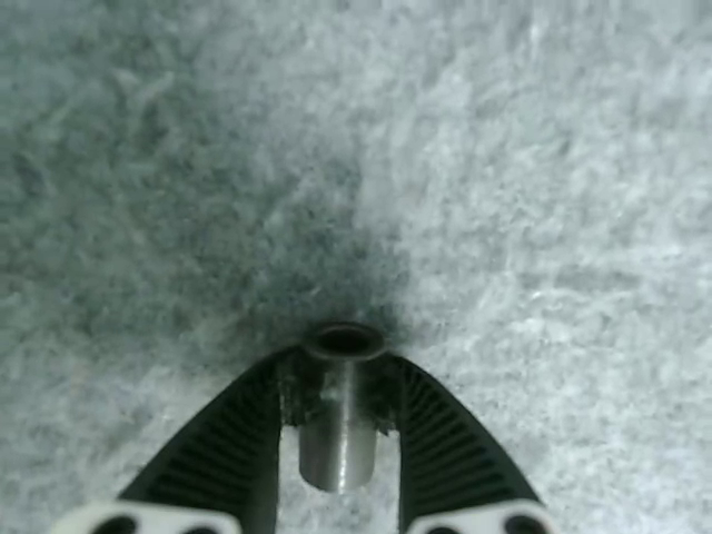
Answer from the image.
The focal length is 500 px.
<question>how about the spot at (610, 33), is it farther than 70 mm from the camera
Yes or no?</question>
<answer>Yes</answer>
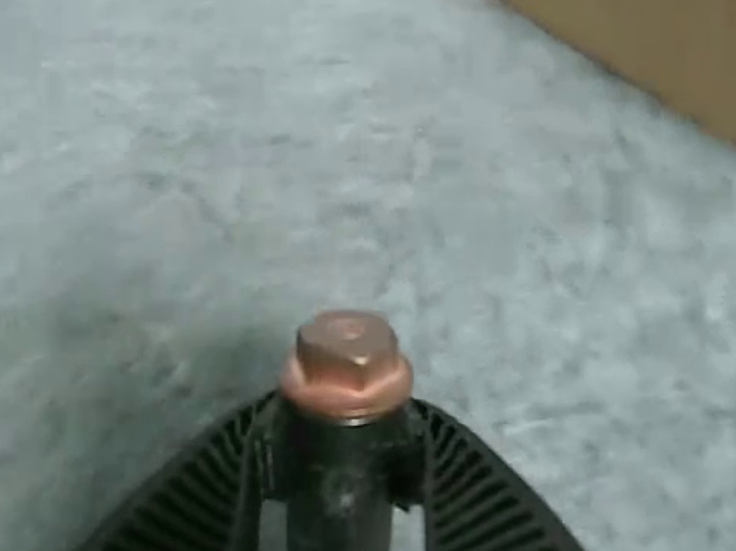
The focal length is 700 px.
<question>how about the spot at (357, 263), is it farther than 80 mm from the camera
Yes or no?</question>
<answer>Yes</answer>
